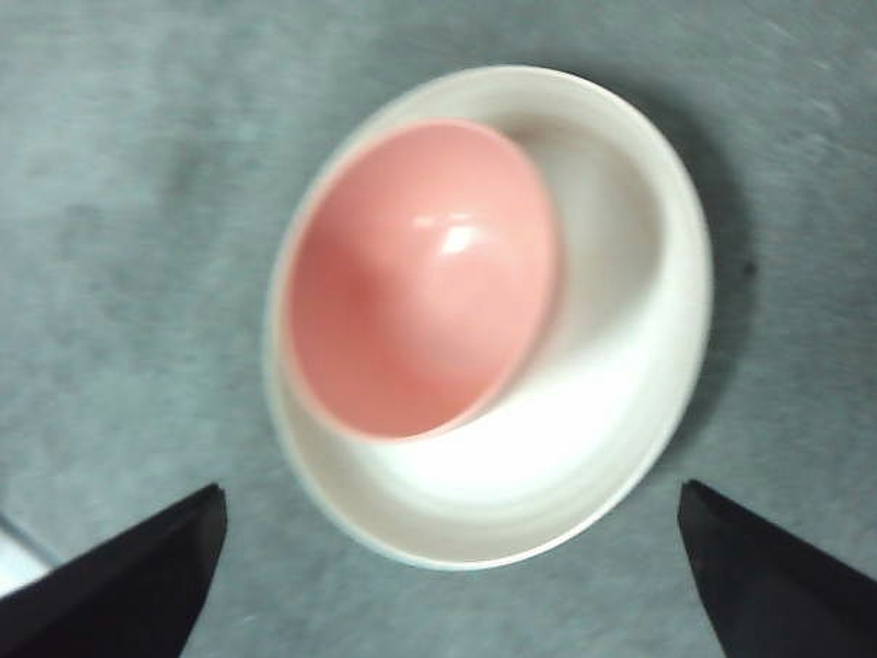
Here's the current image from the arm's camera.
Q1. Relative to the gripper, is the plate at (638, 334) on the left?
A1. no

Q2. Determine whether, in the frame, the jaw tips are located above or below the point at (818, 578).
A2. above

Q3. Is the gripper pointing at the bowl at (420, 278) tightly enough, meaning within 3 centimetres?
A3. yes

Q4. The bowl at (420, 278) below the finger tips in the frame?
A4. no

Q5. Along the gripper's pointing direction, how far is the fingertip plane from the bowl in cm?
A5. 18.3 centimetres

